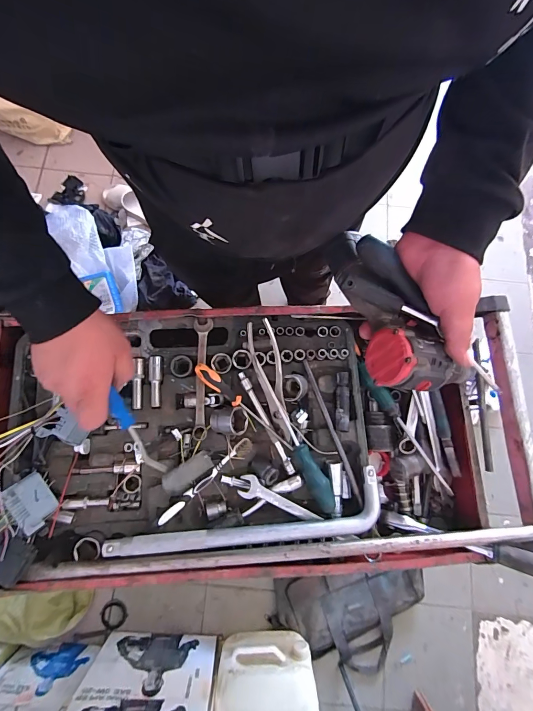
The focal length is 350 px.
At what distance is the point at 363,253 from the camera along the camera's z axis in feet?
1.24

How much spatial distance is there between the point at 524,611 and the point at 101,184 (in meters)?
2.26

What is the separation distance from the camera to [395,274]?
371 millimetres

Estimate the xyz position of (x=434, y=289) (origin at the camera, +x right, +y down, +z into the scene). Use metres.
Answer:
(0.167, -0.069, 0.349)

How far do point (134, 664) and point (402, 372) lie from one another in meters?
1.19

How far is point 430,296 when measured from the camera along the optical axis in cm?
35.6

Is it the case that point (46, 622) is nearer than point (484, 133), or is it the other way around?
point (484, 133)

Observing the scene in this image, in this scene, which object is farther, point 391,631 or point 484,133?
point 391,631

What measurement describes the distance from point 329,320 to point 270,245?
0.749 feet

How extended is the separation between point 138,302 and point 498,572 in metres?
1.59

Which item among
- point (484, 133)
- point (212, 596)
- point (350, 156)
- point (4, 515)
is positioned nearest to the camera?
point (350, 156)

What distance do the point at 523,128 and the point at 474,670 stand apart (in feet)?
5.22

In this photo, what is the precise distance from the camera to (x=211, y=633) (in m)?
1.19

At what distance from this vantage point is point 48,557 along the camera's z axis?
503mm

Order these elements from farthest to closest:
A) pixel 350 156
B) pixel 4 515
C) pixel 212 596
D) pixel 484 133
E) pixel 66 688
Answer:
pixel 212 596 > pixel 66 688 > pixel 4 515 > pixel 484 133 > pixel 350 156

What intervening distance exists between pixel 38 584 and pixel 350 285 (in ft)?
1.79

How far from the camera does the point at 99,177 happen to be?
4.697 feet

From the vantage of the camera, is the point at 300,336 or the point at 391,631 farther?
the point at 391,631

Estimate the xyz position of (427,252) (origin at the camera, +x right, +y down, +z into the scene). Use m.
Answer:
(0.161, -0.106, 0.348)

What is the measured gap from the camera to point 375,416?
56.8 centimetres

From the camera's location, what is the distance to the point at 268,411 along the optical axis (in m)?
0.55

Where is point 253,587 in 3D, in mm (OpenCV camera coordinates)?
(-47, 766, 1218)

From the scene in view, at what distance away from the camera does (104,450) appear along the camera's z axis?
0.52 metres
